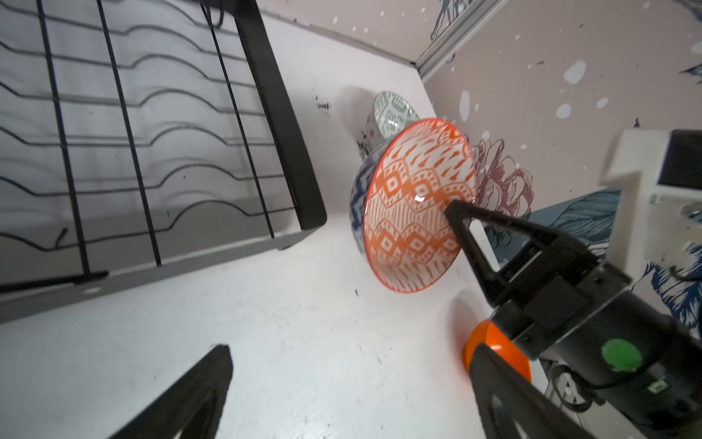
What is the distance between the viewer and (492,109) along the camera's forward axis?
1.853 ft

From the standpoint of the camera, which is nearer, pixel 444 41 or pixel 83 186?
pixel 83 186

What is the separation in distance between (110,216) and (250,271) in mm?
114

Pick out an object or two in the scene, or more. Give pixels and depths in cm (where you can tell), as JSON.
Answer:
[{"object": "dish rack", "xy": [280, 125]}, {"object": "tilted salmon bowl", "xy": [410, 213], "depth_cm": 22.5}]

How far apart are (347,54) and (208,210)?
0.382m

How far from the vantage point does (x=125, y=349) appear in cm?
17.7

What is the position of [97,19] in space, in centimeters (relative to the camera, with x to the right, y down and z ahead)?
(-22.3, -16.1, 21.8)

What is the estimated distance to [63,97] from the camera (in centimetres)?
19.2

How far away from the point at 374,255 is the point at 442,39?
2.049 ft

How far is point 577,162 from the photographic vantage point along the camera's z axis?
0.465m

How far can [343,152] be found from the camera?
1.218 ft

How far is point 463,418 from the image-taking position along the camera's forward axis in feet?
1.100

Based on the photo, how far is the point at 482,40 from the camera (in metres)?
0.560

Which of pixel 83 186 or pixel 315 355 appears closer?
pixel 83 186

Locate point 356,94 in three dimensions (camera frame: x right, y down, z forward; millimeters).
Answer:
(12, -199, 438)

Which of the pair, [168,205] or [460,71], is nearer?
[168,205]

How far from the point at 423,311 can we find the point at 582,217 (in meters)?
0.377

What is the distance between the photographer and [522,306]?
15.6 centimetres
